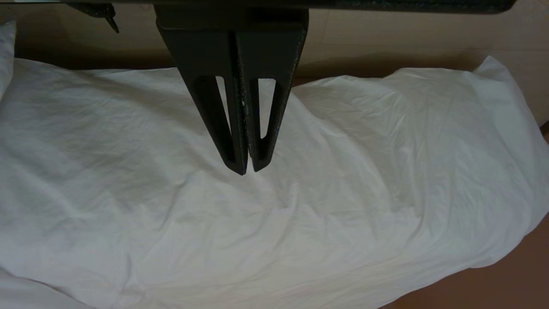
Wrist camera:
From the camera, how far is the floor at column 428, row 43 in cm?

90.0

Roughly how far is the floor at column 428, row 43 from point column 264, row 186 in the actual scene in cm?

74.9

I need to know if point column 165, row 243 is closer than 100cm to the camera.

Yes.

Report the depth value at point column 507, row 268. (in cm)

153.0

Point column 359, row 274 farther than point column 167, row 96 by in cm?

15.4

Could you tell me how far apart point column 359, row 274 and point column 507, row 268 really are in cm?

133.7

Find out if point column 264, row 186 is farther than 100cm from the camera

No.

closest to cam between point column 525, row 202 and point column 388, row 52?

point column 525, row 202

